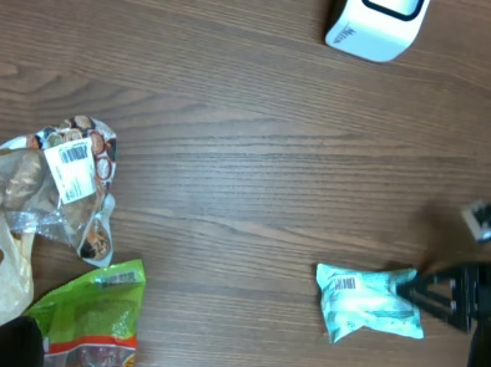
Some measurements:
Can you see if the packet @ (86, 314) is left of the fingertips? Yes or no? Yes
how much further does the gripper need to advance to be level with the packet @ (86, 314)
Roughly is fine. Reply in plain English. That'd be 8 inches.
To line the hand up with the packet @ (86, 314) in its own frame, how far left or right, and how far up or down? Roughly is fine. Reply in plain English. The gripper should go 6 inches left and 7 inches down.
